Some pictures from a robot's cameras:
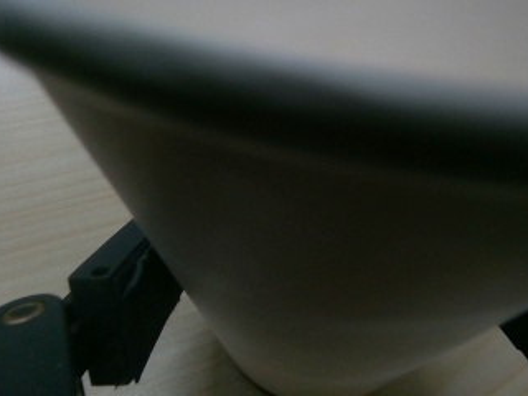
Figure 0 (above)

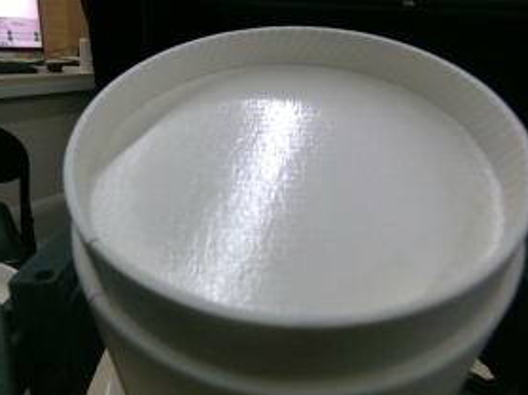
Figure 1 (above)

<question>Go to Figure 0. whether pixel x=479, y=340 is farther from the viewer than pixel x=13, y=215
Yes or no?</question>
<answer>No</answer>
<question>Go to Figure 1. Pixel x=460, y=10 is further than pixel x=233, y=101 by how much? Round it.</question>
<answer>0.88 m farther.</answer>
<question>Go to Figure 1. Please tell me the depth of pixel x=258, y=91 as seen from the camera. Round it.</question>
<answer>About 0.11 m.</answer>
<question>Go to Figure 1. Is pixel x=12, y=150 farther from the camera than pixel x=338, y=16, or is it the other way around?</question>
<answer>Pixel x=338, y=16 sits farther back.</answer>
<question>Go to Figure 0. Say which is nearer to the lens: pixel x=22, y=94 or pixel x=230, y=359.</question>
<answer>Pixel x=230, y=359 is nearer the lens.</answer>
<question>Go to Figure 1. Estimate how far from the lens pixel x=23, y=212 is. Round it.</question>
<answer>1.00 m, roughly.</answer>
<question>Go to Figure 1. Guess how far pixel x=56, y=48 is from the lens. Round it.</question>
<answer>It's roughly 1.95 m from the lens.</answer>
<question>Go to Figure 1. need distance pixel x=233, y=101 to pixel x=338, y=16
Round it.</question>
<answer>Close to 1.15 m.</answer>
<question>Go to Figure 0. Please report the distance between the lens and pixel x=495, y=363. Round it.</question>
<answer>Roughly 0.11 m.</answer>
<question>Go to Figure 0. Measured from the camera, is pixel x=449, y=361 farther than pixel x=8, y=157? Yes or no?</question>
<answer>No</answer>
